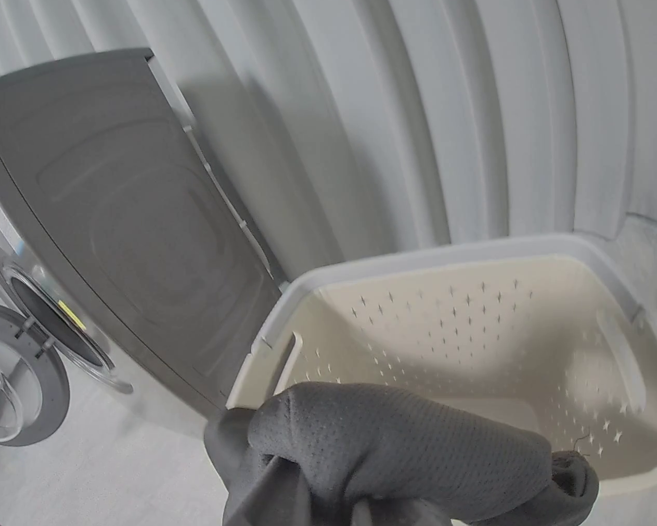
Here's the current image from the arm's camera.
i need the depth for pixel column 523, row 333
I need it in centimetres.
32.1 centimetres.

Which object, pixel column 434, row 339 or pixel column 274, row 264, has more distance to the camera?
Pixel column 274, row 264.

hey which is further back, pixel column 250, row 78 or pixel column 274, row 260
Pixel column 274, row 260.

